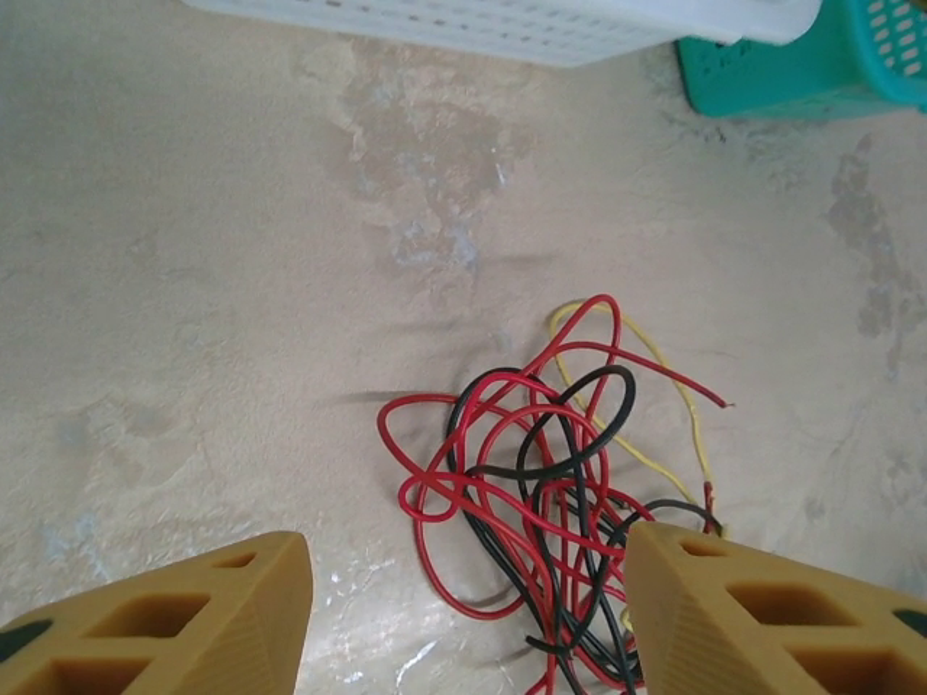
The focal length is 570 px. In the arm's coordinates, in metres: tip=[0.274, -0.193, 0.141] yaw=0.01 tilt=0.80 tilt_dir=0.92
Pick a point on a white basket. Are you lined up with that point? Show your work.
White basket: pixel (548, 32)
Going straight down, the gripper lands at: (272, 484)
Gap right in the image ≈ 0.085 m
Gap up in the image ≈ 0.175 m
Image right, in the arm's axes = (cos(yaw), sin(yaw)) = (cos(0.01), sin(0.01)) = (1.000, 0.010)
Image up, in the arm's axes = (-sin(yaw), cos(yaw)) = (-0.010, 1.000)
Move = gap right · image right + gap up · image up = 0.085 · (1.000, 0.010) + 0.175 · (-0.010, 1.000) = (0.083, 0.176) m
Target = tip + move = (0.274, -0.193) + (0.083, 0.176) = (0.357, -0.017) m
Distance to move = √(0.083² + 0.176²) = 0.195 m
Lined up (within 0.02 m)? 0.195 ≥ 0.02, so no
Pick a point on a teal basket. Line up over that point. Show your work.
Teal basket: pixel (858, 64)
Going straight down, the gripper lands at: (272, 484)
Gap right in the image ≈ 0.210 m
Gap up in the image ≈ 0.175 m
Image right, in the arm's axes = (cos(yaw), sin(yaw)) = (cos(0.01), sin(0.01)) = (1.000, 0.010)
Image up, in the arm's axes = (-sin(yaw), cos(yaw)) = (-0.010, 1.000)
Move = gap right · image right + gap up · image up = 0.210 · (1.000, 0.010) + 0.175 · (-0.010, 1.000) = (0.208, 0.177) m
Target = tip + move = (0.274, -0.193) + (0.208, 0.177) = (0.482, -0.016) m
Distance to move = √(0.208² + 0.177²) = 0.273 m
Lined up before moving (within 0.02 m)? 0.273 ≥ 0.02, so no
